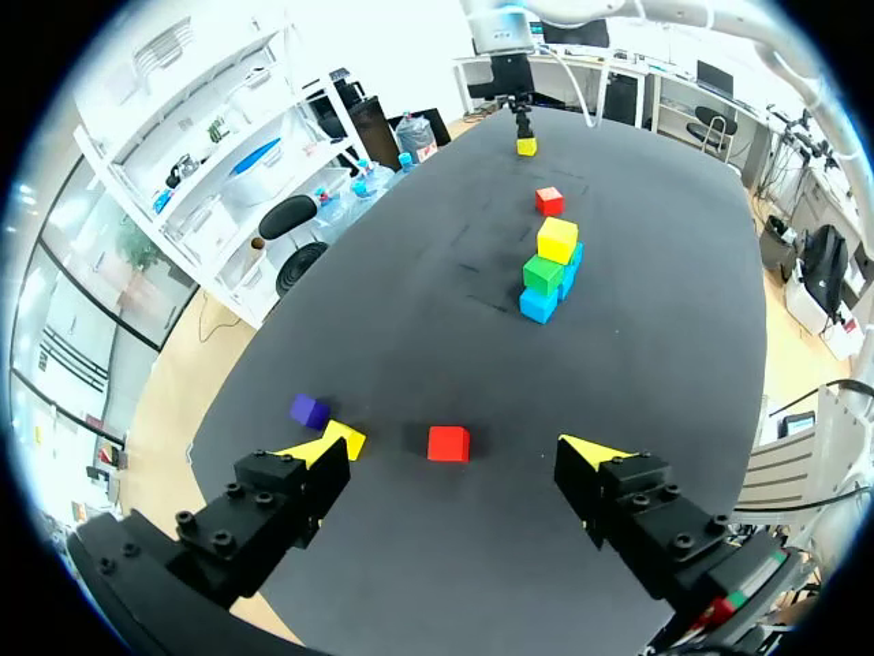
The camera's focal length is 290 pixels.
[request] If the red cube near (447, 440) shifted slightly right in the frame, would the horizontal distance between the red cube near (447, 440) and the purple cube near (307, 410) shrink?
(A) yes (B) no
[reply] B
[request] Would nudging the purple cube near (307, 410) rightward in the camera's view give it more room from the green cube near (541, 274)?
(A) yes (B) no
[reply] B
[request] Which of the blue cube near (538, 306) or the red cube near (447, 440) survives longer if the picture is cropped upward from its bottom?
(A) the blue cube (B) the red cube
[reply] A
[request] Looking from the bottom of the picture upward, is the yellow cube near (556, 235) seen earlier than the red cube near (447, 440)?
(A) yes (B) no
[reply] B
